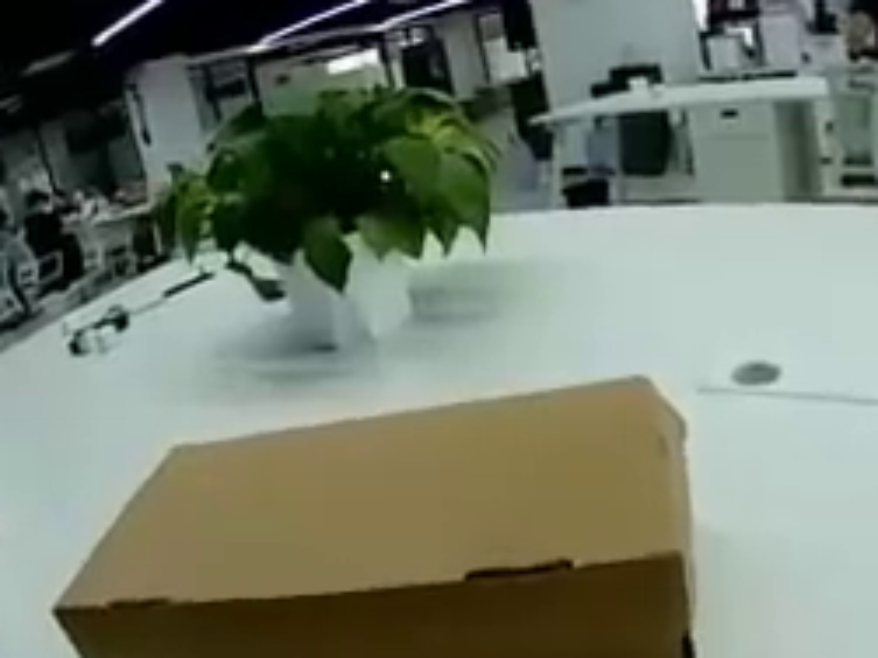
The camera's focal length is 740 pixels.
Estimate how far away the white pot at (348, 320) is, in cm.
83.9
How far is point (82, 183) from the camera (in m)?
5.220
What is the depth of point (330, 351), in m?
0.812
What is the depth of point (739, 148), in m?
2.909
